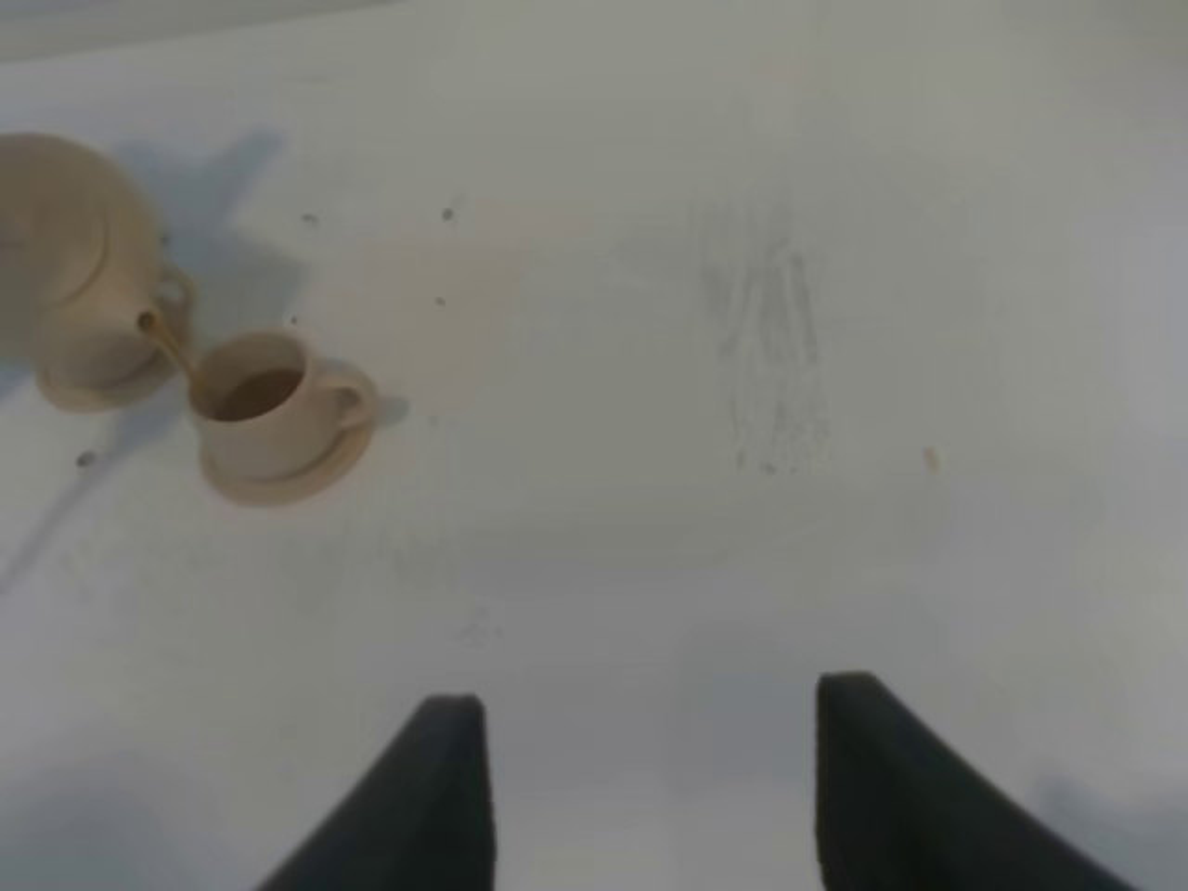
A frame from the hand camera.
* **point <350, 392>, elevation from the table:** 2 cm
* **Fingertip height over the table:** 23 cm
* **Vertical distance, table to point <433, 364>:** 0 cm
